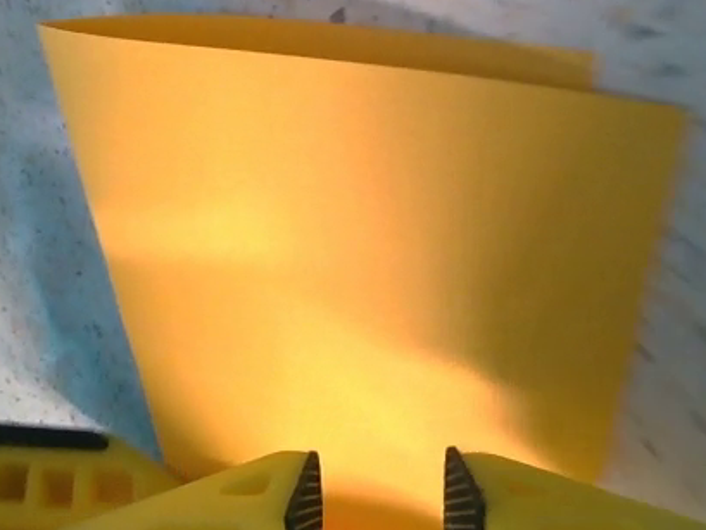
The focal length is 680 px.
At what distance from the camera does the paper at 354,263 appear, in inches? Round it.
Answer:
about 4 inches
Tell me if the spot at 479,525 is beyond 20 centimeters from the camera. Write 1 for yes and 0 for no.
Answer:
0
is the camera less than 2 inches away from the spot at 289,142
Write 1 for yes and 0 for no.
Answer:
0
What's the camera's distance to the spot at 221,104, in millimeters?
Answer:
about 105 millimeters
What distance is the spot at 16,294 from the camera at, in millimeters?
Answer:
about 221 millimeters
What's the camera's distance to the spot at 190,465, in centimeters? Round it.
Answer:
about 16 centimeters
